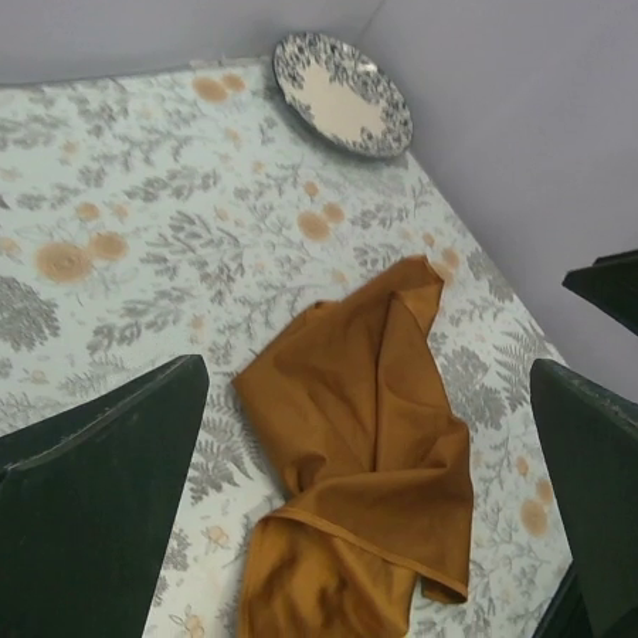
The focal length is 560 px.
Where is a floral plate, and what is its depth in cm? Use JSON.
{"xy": [331, 84], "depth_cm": 76.4}
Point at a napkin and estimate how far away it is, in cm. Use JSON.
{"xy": [365, 443], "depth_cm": 51.1}
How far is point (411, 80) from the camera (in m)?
0.816
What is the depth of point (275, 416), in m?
0.464
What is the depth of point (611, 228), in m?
0.714
